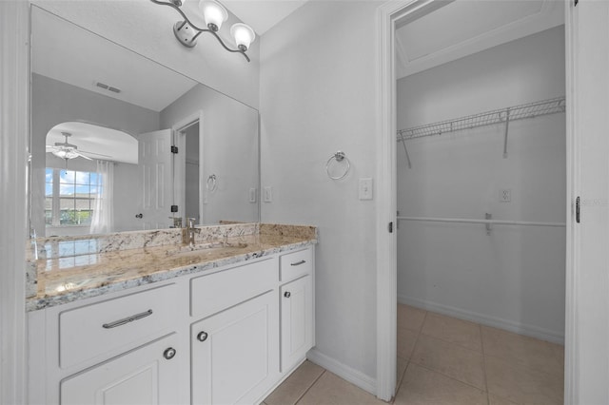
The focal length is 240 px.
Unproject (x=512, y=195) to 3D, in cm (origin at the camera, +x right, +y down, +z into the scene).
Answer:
(176, -6, 201)

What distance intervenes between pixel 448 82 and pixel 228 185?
2.29 meters

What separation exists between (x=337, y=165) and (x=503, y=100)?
1713 mm

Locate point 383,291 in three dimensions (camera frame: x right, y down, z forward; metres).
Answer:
(0.43, 0.49, 1.32)

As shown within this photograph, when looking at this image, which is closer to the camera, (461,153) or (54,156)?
(54,156)

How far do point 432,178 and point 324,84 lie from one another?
154 cm

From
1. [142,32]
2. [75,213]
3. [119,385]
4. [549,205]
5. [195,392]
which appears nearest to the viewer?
[119,385]

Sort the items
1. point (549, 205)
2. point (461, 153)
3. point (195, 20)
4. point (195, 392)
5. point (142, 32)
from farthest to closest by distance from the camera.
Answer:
point (461, 153)
point (549, 205)
point (195, 20)
point (142, 32)
point (195, 392)

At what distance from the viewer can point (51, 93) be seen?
3.31 ft

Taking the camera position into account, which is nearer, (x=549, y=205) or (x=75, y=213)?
(x=75, y=213)

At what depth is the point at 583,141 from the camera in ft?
2.74

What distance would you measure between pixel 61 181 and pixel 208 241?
755 millimetres

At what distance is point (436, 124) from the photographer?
230 cm

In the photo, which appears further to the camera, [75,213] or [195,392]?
[75,213]

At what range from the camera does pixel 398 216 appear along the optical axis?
8.41 feet

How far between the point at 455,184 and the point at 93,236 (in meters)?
2.72

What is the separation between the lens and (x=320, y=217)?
5.16 ft

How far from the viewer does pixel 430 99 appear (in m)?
2.41

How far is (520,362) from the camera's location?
1.60 m

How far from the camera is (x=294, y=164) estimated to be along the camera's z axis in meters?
1.71

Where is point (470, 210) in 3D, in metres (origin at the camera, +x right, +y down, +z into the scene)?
(1.54, 0.07, 2.21)

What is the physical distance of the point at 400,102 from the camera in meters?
2.62

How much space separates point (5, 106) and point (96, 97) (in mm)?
878
